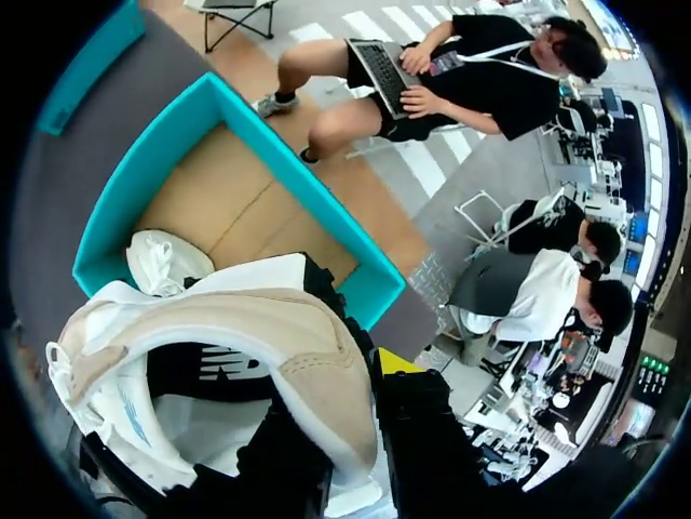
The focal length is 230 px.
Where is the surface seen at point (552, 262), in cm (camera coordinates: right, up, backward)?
(75.6, 1.5, -66.5)

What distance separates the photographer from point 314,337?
0.080 meters

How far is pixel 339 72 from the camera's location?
0.513 meters

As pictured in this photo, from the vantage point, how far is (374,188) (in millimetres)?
1227

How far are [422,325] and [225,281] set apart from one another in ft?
1.688

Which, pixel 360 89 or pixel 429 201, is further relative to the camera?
pixel 429 201

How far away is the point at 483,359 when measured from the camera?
4.231 ft

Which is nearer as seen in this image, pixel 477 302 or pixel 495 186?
pixel 477 302

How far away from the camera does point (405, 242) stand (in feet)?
4.614

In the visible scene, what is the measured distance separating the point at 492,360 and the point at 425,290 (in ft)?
3.158

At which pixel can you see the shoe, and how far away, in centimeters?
(249, 336), 6.7 centimeters

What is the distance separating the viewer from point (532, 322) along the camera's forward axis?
622mm

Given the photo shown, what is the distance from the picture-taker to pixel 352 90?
3.326 feet

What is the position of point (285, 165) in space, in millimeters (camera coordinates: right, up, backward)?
(-88, 116, -235)

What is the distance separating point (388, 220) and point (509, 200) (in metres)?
1.496

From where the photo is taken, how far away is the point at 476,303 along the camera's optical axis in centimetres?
89.9

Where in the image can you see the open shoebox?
(141, 162)

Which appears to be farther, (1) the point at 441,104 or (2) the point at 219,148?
(1) the point at 441,104

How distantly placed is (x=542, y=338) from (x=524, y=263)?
0.348m
